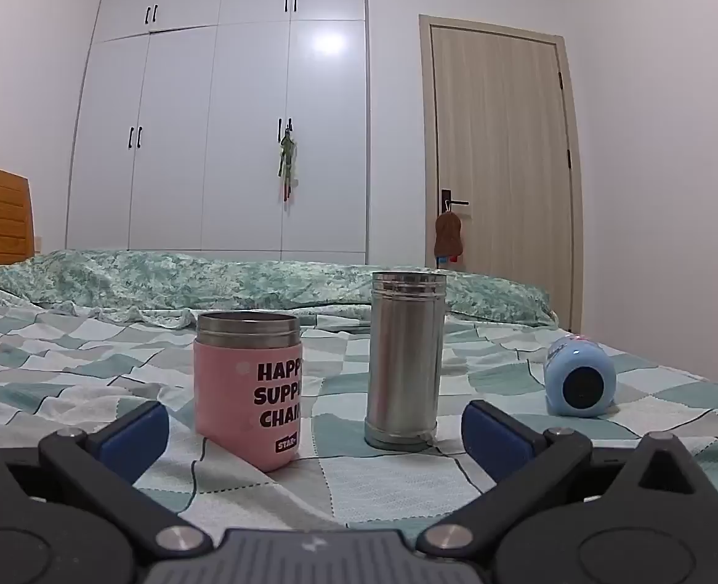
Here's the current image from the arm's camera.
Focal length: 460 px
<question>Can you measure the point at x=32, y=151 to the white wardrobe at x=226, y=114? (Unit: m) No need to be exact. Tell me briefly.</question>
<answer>Around 1.1m, point to point.</answer>
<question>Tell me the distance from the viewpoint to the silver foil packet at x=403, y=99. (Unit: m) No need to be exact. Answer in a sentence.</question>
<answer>There isn't a silver foil packet in this view.</answer>
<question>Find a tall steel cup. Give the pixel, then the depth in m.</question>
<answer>x=405, y=352, 0.4m</answer>
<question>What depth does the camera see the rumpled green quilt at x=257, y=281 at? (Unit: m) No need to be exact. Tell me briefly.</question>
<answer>1.2m, roughly.</answer>
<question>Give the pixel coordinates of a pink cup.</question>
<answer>x=249, y=389</answer>
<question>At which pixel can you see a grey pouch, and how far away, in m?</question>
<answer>I don't see a grey pouch.</answer>
